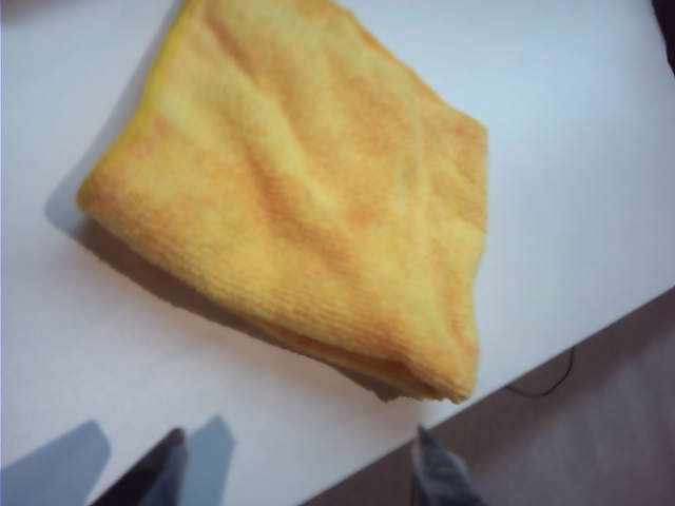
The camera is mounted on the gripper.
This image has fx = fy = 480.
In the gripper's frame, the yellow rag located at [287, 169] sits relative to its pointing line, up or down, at 0.024 m up.
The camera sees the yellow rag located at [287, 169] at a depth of 0.169 m.
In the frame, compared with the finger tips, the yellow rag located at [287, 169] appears higher.
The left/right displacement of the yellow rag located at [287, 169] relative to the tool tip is 0.013 m to the left.
